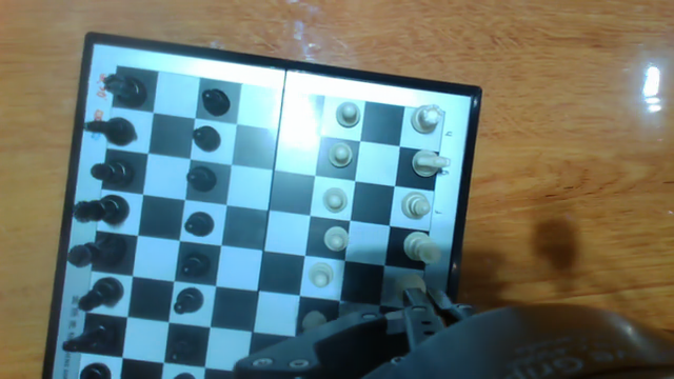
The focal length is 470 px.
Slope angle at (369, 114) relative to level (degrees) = 2 degrees
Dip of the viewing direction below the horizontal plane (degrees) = 89 degrees
